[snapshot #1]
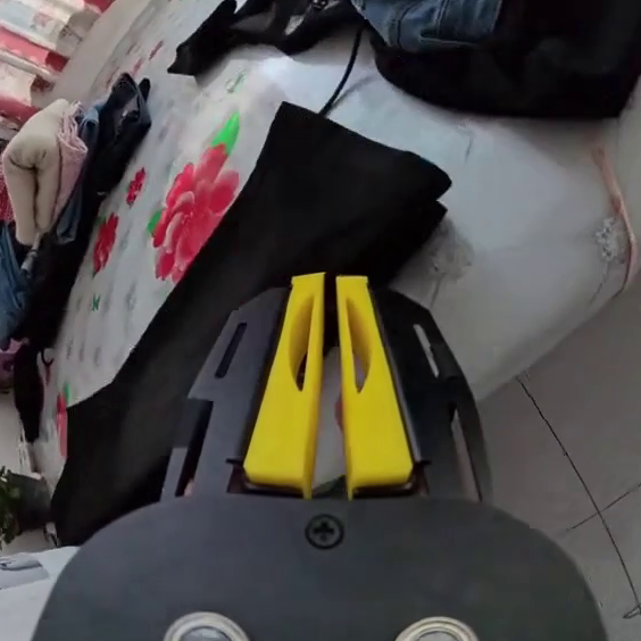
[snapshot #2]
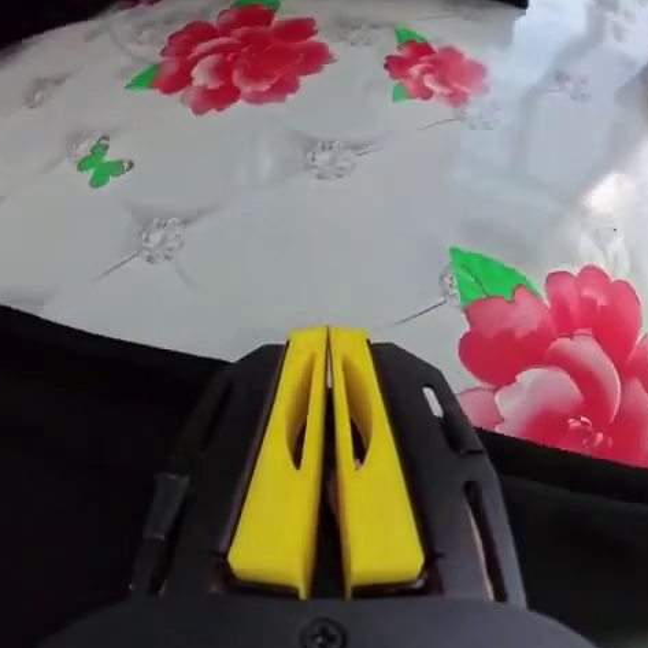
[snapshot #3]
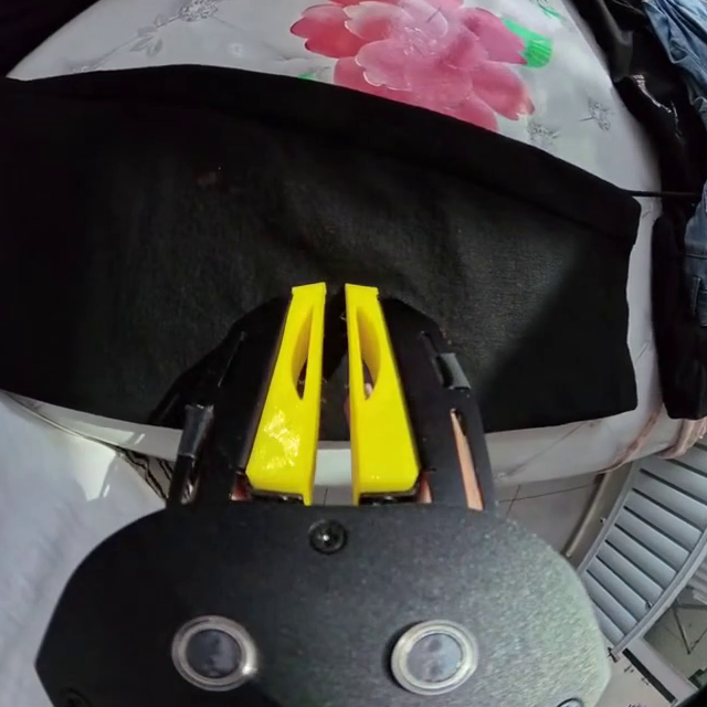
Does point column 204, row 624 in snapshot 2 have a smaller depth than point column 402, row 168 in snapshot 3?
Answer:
Yes.
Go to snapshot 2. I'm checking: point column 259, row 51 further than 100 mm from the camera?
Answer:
Yes.
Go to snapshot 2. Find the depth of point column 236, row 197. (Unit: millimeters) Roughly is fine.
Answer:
216 mm.
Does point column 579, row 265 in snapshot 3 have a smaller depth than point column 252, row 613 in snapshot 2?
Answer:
No.
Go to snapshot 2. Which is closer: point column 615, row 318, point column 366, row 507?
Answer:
Point column 366, row 507.
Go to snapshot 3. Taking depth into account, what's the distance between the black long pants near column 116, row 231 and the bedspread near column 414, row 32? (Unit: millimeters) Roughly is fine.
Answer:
246 mm.
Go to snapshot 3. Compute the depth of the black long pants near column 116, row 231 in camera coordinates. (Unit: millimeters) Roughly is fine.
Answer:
134 mm.
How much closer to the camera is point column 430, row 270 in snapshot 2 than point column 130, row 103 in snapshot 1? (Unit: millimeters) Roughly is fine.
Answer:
320 mm.
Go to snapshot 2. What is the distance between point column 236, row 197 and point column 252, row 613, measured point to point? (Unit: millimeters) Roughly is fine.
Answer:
210 mm.
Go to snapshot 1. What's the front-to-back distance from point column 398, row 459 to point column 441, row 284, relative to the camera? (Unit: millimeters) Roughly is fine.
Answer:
126 mm.
